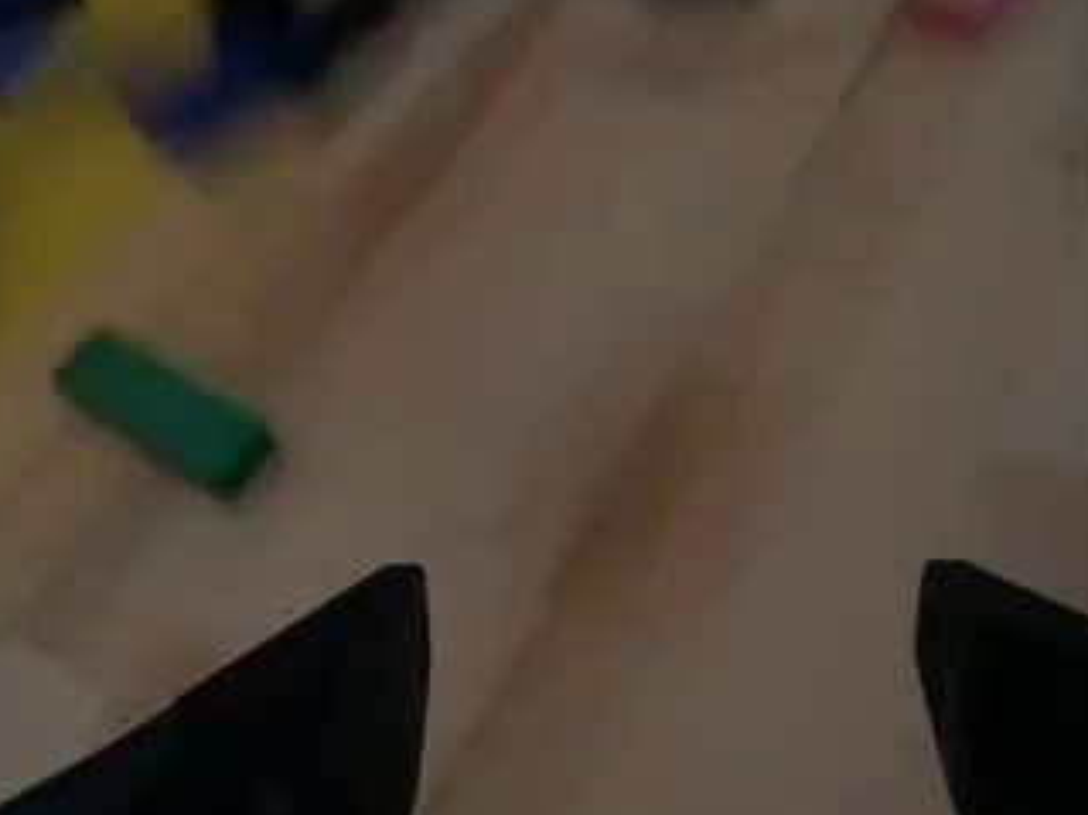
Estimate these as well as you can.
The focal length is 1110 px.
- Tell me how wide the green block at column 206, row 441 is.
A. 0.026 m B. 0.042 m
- A
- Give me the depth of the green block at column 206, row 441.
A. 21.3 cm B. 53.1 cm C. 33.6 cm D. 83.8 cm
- C
